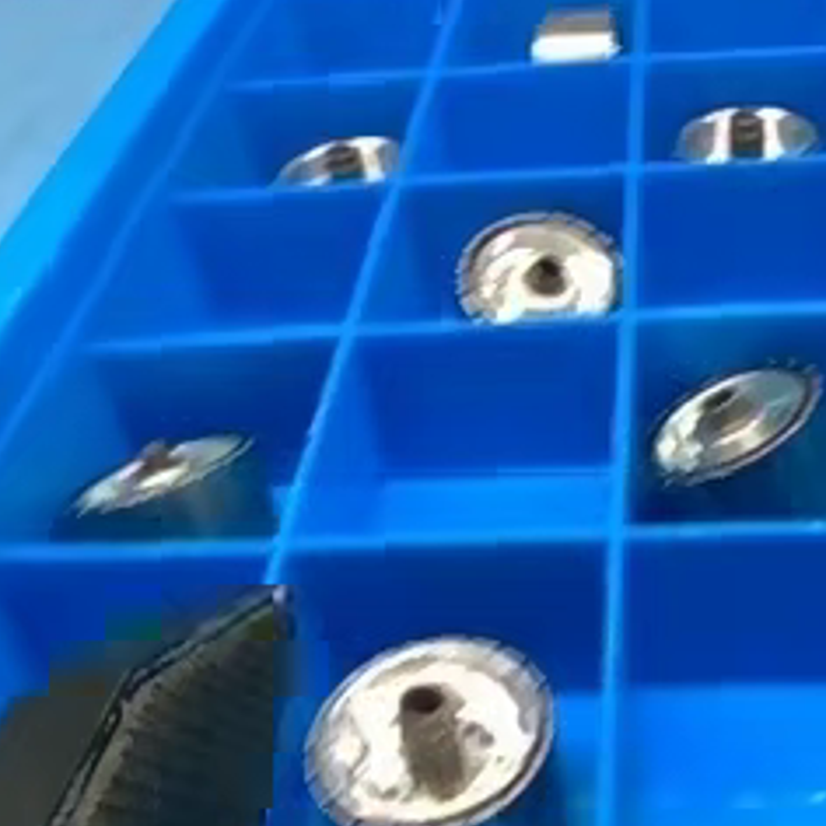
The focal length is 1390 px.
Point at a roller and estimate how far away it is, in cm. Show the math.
Pixel: (425, 740)
Endpoints: (306, 742), (551, 742)
Span in the image = 551 - 306 = 245 px
True span ≈ 3.4 cm
Distance from the camera = focal length * true span / span in the image = 1390 * 3.4 / 245 = 19.3 cm
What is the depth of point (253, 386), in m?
0.25
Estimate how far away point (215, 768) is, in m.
0.09
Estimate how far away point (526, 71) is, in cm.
32.9
